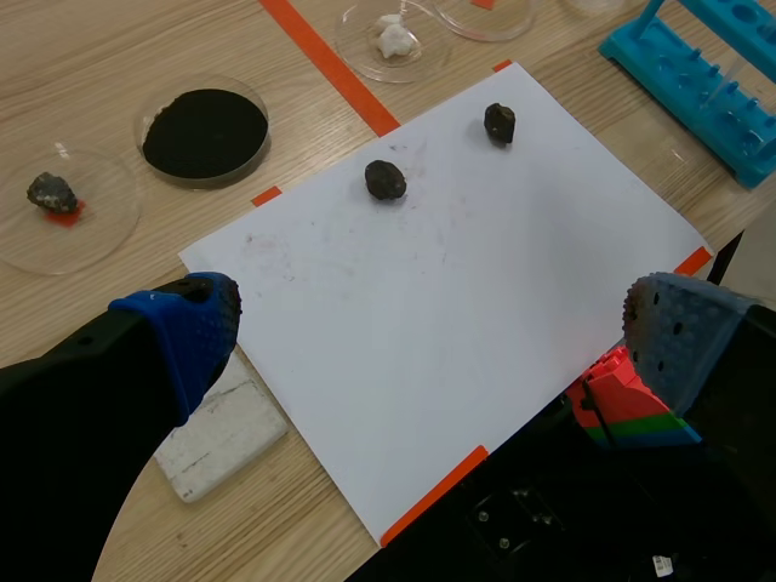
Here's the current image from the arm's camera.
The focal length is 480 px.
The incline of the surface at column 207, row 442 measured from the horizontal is 2 deg.
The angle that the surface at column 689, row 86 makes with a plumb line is 89 deg.
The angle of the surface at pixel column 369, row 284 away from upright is 90 deg.
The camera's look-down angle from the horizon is 67 deg.
